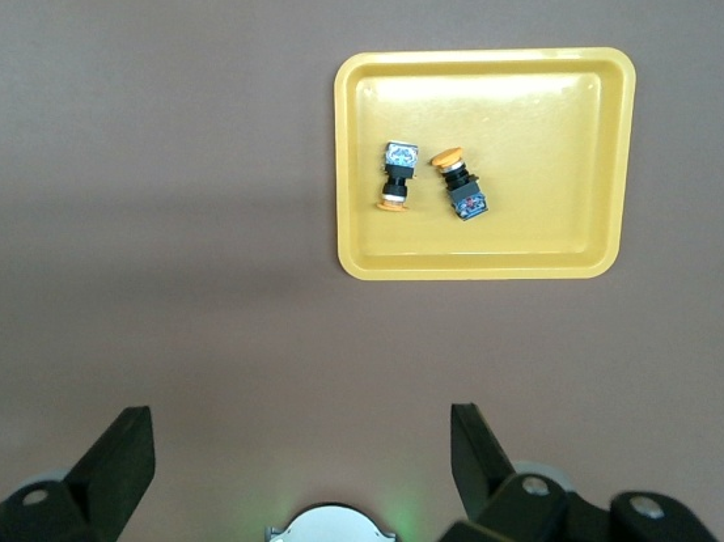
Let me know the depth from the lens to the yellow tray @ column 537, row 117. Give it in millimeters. The camera is 596 mm from the yellow tray @ column 537, row 117.
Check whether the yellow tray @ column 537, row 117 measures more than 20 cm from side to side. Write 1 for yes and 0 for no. 1
